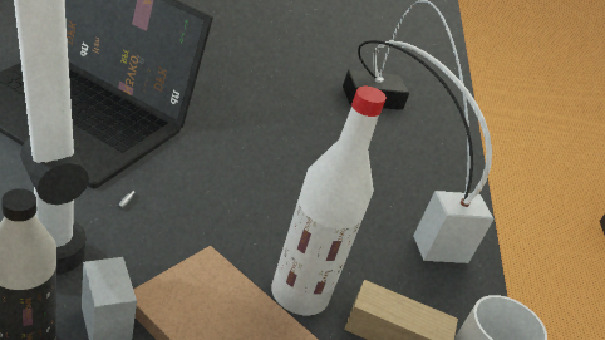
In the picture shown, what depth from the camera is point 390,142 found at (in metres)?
1.192

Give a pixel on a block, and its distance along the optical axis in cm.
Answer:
(402, 325), 80.0 cm

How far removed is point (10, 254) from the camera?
58.4 centimetres

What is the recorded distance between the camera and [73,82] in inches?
42.78

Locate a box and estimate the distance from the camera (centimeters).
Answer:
(108, 304), 67.4 centimeters

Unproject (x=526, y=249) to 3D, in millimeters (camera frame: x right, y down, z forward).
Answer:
(669, 239, 2092)

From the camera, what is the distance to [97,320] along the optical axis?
68.2 centimetres

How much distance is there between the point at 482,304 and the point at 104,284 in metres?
0.445

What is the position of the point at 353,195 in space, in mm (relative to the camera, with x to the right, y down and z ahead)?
(53, 27, 722)

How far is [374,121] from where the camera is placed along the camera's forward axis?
2.268 ft

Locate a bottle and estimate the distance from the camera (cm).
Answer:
[21, 284], 59.9 cm

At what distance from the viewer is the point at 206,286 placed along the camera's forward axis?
2.618ft

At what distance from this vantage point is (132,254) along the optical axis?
33.07 inches

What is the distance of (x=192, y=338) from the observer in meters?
0.734
